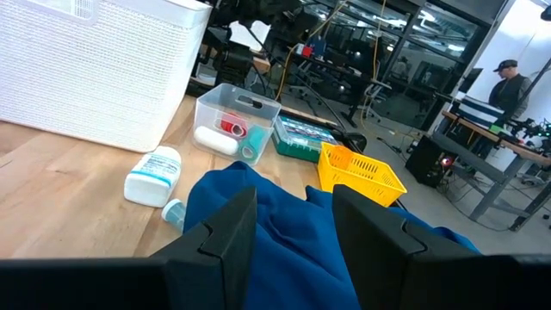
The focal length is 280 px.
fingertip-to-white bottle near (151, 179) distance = 25.0cm
